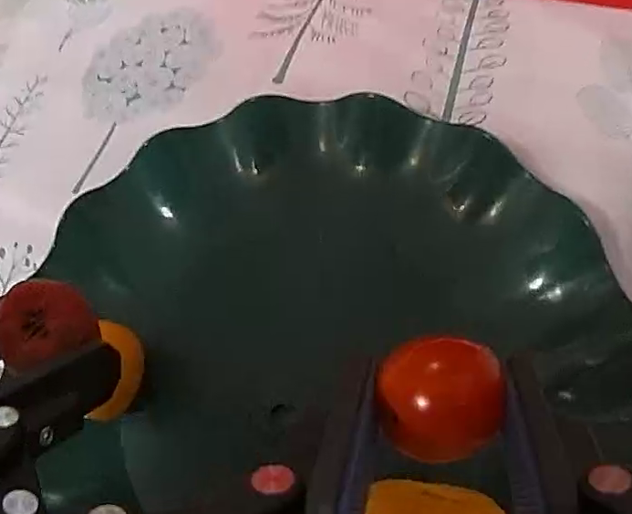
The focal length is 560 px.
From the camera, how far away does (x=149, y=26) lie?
306 mm

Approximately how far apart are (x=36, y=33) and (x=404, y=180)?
0.959 feet

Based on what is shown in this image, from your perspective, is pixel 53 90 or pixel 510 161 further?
pixel 53 90

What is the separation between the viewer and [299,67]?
26.6cm

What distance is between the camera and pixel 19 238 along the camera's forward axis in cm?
25.9

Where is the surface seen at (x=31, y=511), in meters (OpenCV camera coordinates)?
(-0.053, 0.045, 0.083)

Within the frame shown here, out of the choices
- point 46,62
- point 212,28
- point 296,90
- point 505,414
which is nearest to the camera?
point 505,414

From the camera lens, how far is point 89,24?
1.057 ft

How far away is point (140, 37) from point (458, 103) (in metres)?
0.192

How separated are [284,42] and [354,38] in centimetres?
3.7

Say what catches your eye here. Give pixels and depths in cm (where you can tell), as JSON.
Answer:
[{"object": "smaller orange fruit", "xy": [130, 371]}, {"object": "small red tomato", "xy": [441, 400], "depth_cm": 10.2}, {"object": "dark green plate", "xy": [272, 192], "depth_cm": 22.3}]

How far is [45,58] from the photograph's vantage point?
12.49 inches

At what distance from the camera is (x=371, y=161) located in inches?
8.41

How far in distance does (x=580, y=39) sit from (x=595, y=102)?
0.043 metres

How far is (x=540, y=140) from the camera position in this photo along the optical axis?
0.730 feet

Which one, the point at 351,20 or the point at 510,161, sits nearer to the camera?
the point at 510,161

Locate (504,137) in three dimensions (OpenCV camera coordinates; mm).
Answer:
(80, -52, 226)

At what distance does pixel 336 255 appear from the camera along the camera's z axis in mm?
211
